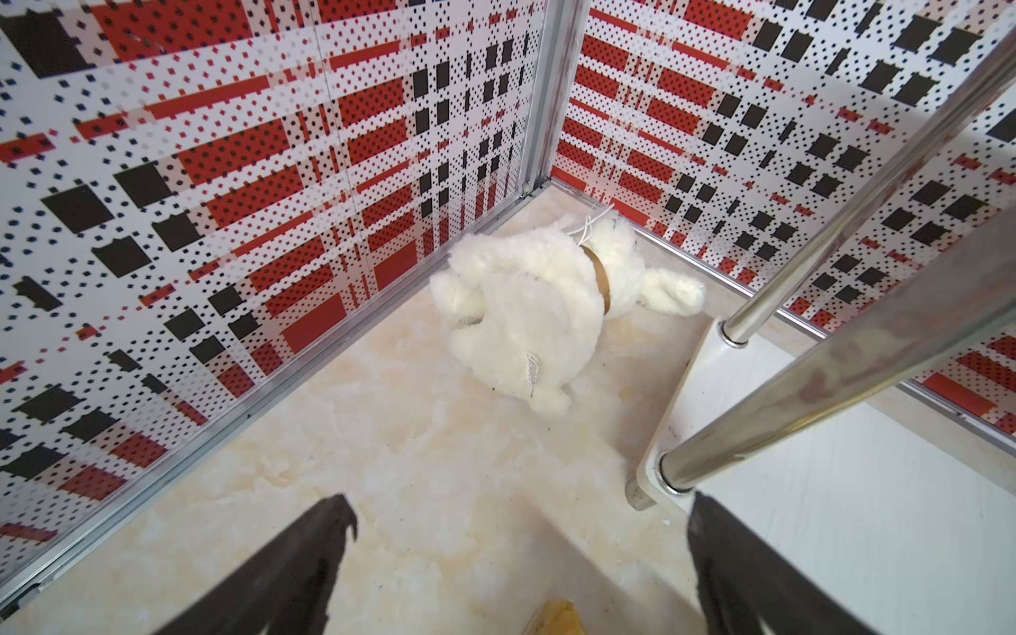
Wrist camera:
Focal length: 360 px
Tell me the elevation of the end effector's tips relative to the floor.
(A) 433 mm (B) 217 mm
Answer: (B) 217 mm
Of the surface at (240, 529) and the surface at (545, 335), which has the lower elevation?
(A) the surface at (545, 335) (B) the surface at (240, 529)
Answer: (B) the surface at (240, 529)
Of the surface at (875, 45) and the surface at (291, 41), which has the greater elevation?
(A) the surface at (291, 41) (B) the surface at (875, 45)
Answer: (B) the surface at (875, 45)
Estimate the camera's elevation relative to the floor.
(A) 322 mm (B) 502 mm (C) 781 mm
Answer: (A) 322 mm
